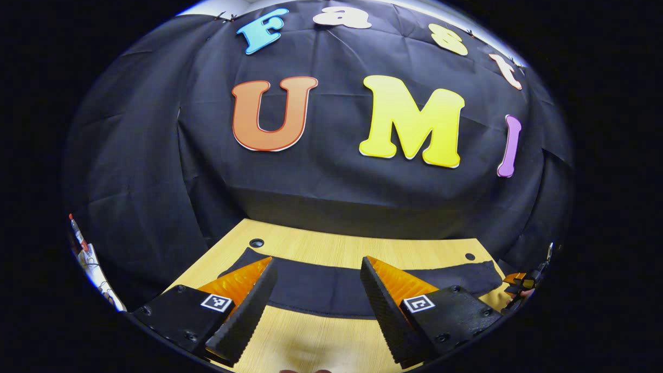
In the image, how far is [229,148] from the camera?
538 millimetres

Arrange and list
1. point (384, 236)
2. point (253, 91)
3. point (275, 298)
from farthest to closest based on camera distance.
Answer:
1. point (384, 236)
2. point (253, 91)
3. point (275, 298)

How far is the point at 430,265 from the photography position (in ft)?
1.511

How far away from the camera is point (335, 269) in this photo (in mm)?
450

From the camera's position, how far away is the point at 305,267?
1.464 ft

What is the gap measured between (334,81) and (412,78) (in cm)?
25.0

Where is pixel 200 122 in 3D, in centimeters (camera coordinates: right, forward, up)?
(-51.1, 49.8, 29.4)

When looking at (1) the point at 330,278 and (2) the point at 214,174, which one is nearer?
(1) the point at 330,278

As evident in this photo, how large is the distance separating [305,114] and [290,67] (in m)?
0.204

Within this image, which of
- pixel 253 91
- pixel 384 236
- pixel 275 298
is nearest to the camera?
pixel 275 298

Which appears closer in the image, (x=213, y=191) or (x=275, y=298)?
(x=275, y=298)

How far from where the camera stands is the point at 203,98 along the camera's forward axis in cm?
46.1

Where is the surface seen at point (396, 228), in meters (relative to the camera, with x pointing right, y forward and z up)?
(0.246, 0.602, -0.177)

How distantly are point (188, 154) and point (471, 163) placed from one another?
1122 mm

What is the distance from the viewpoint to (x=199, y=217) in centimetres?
63.4

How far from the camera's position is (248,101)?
0.476 metres

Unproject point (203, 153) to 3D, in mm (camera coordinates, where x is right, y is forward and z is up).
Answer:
(-513, 547, 156)

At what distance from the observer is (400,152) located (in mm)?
499

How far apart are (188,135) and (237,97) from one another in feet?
0.955

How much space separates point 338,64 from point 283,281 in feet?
2.418

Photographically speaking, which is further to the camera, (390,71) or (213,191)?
(213,191)

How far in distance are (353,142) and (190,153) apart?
0.667 m

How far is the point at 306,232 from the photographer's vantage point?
64.7 centimetres
